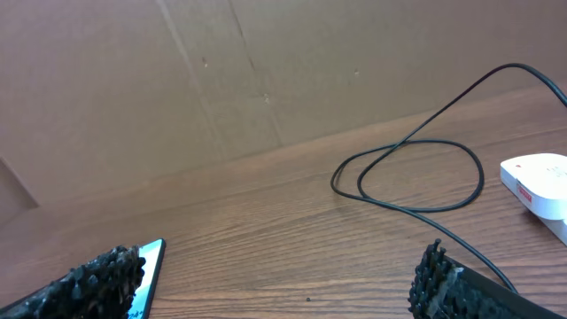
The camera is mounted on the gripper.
Measured along the approach axis, the fingertips are short of the phone by 11 inches.
The lateral offset of the phone from the gripper fingertips is 8 inches left.
